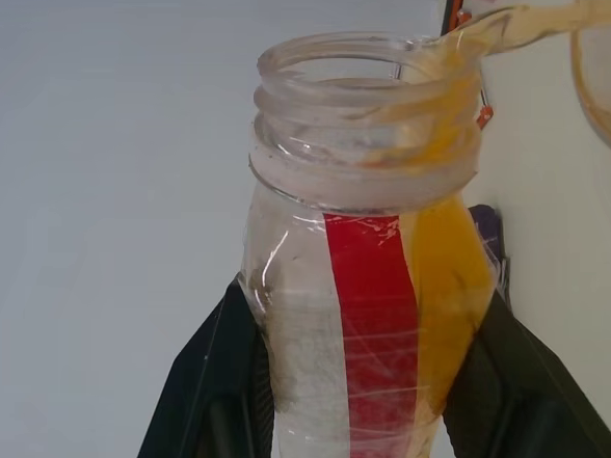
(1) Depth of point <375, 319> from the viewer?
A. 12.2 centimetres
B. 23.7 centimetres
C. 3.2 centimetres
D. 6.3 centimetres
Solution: D
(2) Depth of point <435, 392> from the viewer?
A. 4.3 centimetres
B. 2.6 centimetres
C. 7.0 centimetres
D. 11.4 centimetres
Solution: C
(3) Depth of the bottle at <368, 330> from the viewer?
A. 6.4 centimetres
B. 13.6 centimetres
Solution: A
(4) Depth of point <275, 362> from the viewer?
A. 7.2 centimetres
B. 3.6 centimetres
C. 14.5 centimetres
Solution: A
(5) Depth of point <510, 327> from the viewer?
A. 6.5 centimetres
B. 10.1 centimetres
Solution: A
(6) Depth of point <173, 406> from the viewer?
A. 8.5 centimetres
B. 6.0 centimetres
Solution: B
